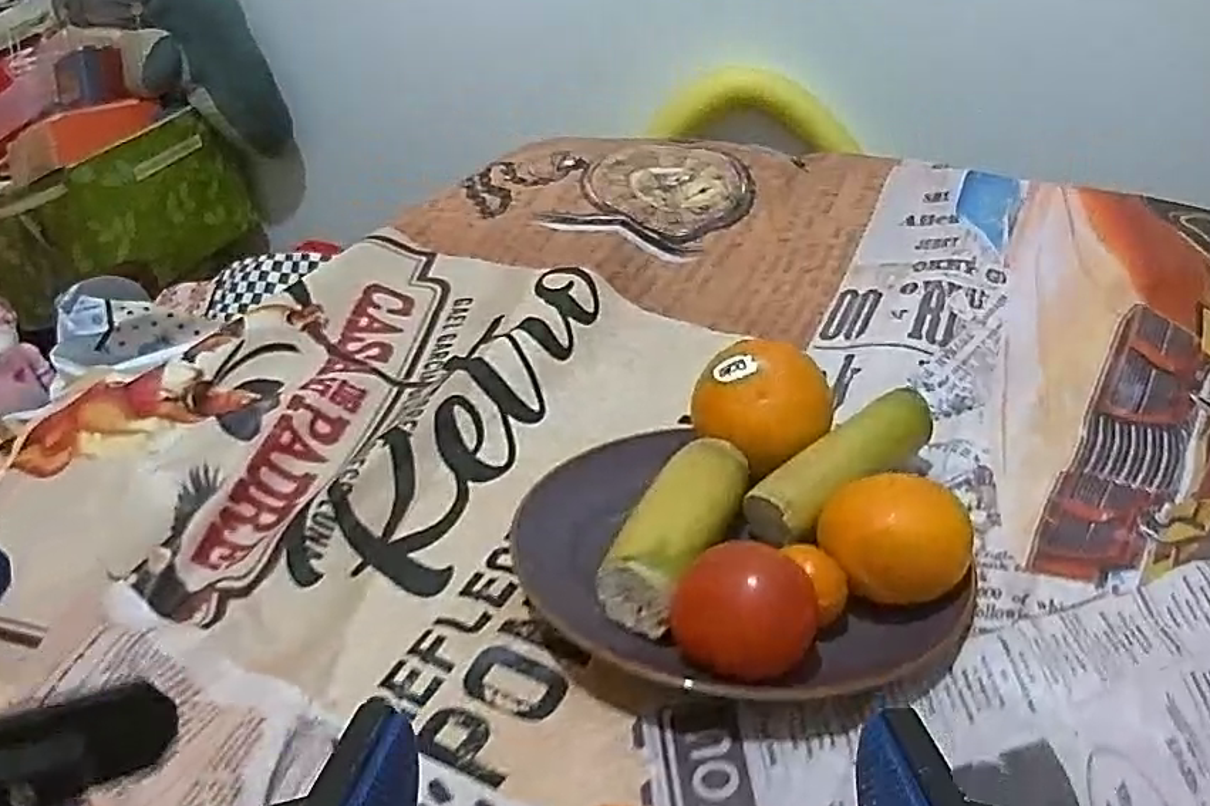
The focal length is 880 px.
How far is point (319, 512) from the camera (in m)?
0.411
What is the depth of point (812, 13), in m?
1.172
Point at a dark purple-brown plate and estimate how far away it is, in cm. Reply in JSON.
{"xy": [573, 553], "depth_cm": 37.4}
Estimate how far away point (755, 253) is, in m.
0.591
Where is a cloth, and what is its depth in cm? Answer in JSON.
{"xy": [1199, 710], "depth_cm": 28.5}
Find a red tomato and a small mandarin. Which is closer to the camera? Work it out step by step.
Red tomato: pixel (744, 610), depth: about 29.1 cm
Small mandarin: pixel (818, 579), depth: about 32.4 cm
Compare the depths: 29.1 < 32.4
Closer to the camera: red tomato
